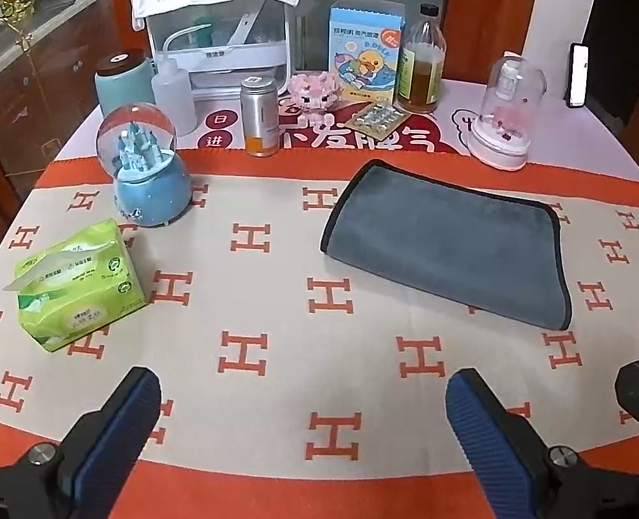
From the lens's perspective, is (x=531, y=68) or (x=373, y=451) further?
(x=531, y=68)

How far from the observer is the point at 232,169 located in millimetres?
544

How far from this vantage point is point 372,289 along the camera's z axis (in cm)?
42.3

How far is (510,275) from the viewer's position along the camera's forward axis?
0.420m

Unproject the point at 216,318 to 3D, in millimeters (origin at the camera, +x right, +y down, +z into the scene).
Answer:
(-105, 61, 394)

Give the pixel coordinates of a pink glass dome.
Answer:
(508, 114)

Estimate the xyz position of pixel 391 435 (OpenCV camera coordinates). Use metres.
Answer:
(0.065, 0.155, 0.323)

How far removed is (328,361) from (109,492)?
1.005 ft

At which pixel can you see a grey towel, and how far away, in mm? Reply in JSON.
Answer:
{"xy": [450, 243], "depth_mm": 455}

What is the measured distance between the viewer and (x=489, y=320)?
1.311 ft

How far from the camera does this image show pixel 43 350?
35.3 centimetres

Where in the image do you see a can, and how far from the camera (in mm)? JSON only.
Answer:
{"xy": [261, 114], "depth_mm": 516}

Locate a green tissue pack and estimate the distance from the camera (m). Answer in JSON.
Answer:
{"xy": [76, 275], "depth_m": 0.345}

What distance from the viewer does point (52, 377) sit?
336 mm

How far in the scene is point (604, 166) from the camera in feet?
2.000

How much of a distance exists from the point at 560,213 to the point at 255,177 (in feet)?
1.483

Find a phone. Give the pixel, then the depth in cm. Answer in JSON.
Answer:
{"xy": [580, 74], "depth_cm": 70.7}

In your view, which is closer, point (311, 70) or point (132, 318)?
point (132, 318)

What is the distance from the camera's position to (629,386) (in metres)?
0.108

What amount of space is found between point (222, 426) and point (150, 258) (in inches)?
8.74

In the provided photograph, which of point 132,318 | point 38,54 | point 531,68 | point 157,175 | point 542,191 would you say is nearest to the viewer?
point 132,318

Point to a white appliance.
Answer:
(218, 24)

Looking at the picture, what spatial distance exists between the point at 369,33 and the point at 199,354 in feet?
1.812
